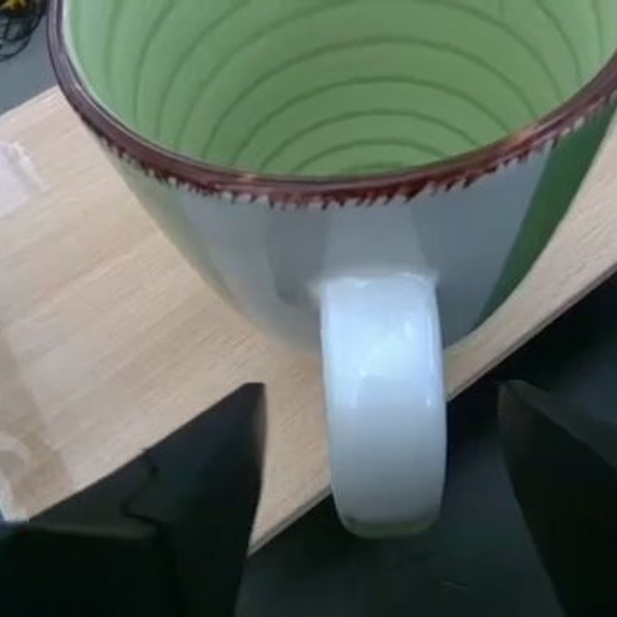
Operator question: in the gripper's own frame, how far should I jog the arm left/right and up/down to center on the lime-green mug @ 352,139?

left by 1 cm, up by 5 cm

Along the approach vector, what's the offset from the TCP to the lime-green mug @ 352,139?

4 cm

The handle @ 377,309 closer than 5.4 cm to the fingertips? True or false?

true

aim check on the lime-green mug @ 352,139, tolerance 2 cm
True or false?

false

